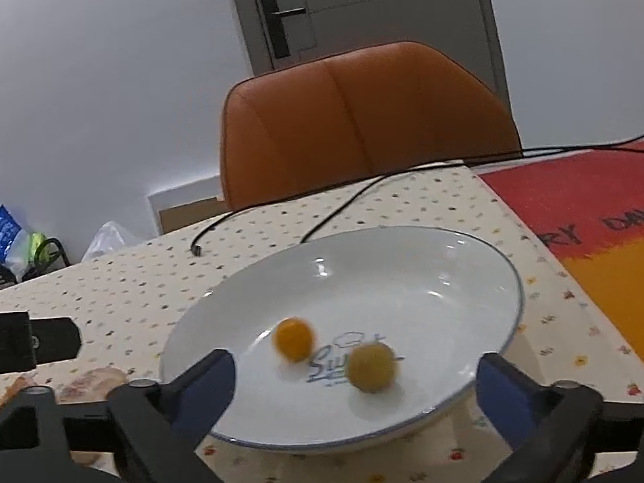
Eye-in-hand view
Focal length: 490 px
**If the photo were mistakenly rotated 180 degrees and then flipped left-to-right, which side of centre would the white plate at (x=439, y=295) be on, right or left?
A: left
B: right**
B

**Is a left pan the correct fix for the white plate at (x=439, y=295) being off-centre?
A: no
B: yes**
A

